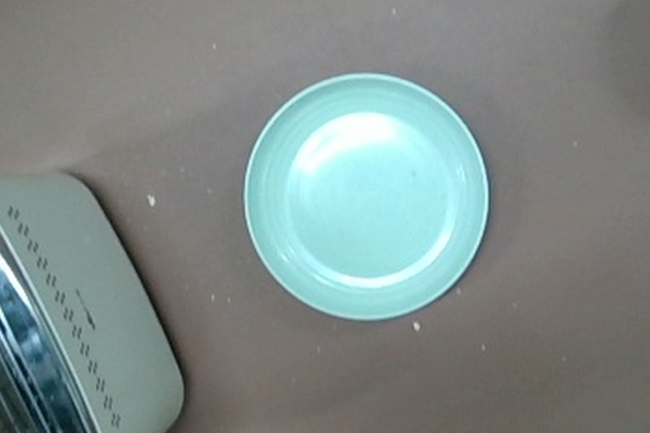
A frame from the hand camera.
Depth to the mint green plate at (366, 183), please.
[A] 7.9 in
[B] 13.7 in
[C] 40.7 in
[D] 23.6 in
[D]
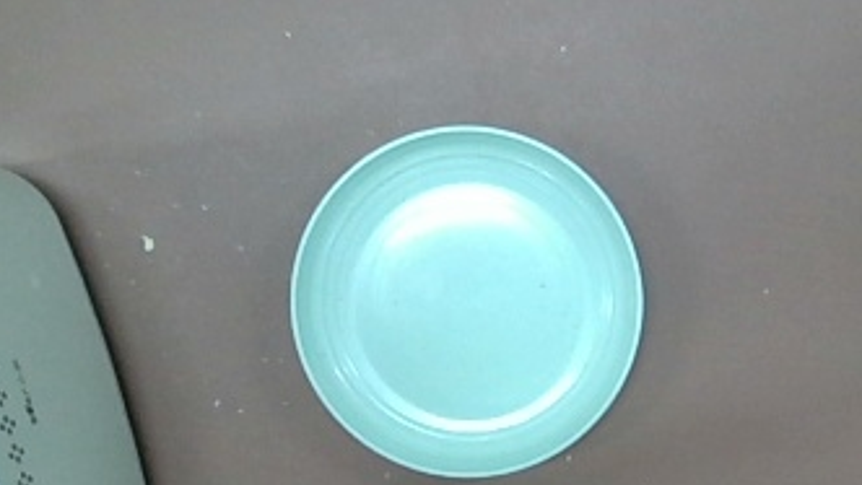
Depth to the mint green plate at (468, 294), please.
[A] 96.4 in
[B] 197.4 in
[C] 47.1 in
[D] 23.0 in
[D]
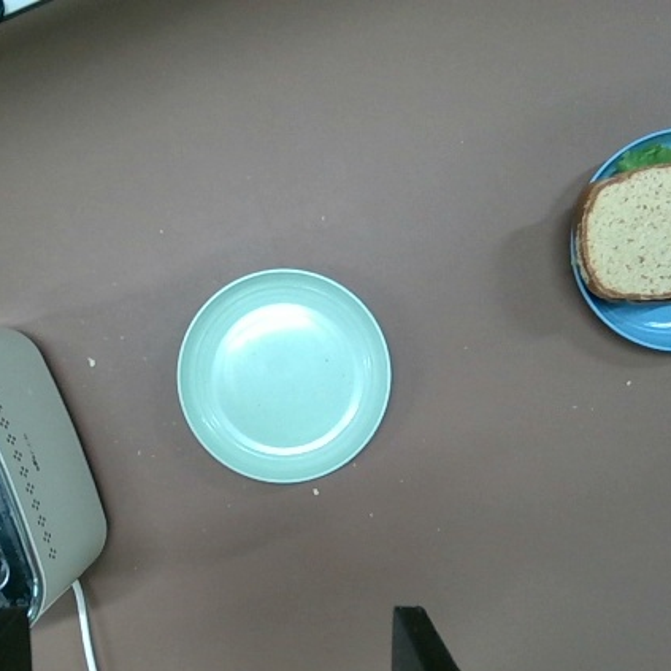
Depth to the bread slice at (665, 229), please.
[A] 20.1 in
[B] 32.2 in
[A]
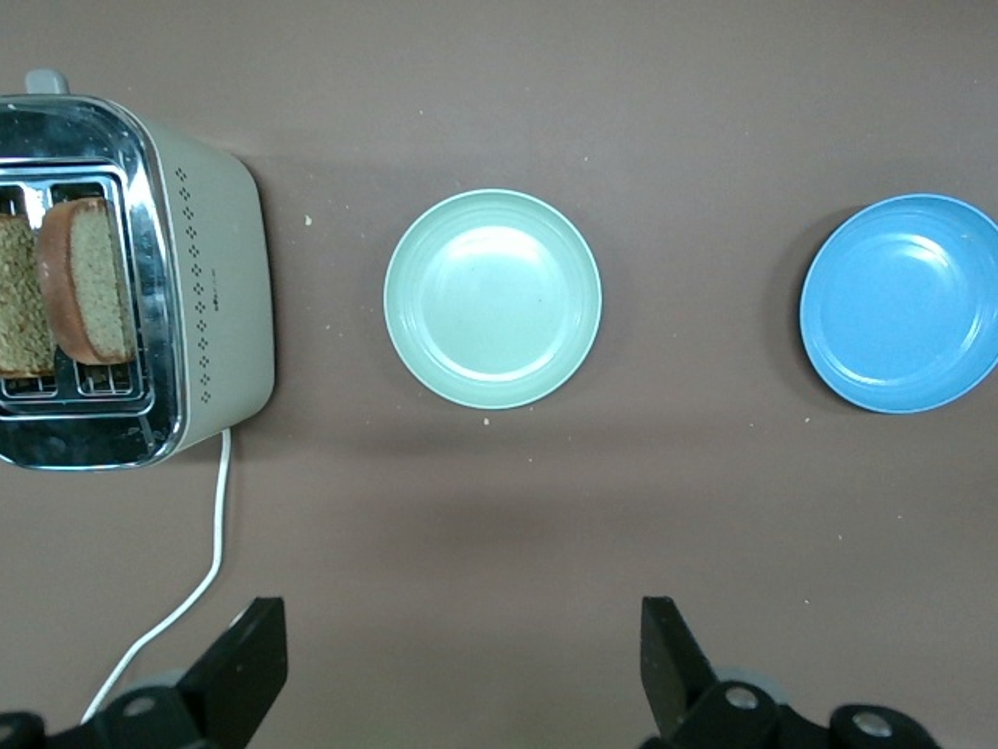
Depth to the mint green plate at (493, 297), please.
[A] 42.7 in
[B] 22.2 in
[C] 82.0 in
[B]
